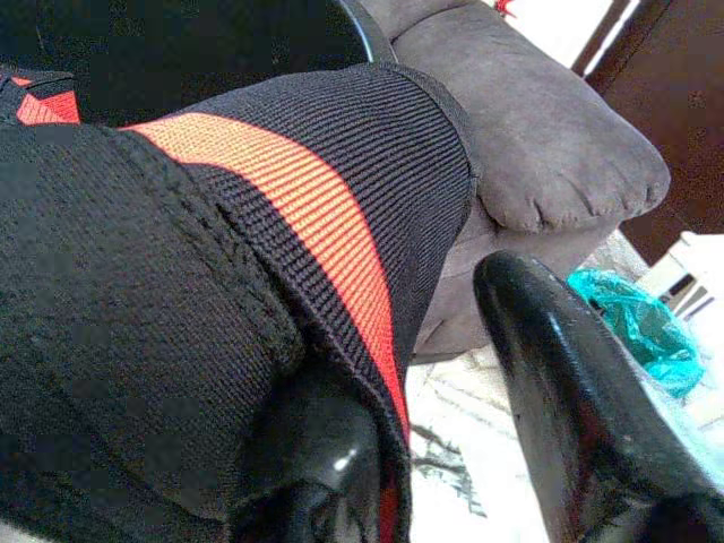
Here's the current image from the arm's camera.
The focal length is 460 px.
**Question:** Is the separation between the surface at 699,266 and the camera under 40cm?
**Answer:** No.

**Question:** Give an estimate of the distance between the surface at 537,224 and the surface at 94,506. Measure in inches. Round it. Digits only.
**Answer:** 27

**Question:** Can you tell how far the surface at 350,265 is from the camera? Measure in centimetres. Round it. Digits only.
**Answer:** 7

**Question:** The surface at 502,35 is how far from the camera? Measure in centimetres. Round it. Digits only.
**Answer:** 87

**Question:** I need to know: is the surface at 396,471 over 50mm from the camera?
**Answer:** Yes.

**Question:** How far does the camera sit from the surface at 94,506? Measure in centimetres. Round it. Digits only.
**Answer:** 7

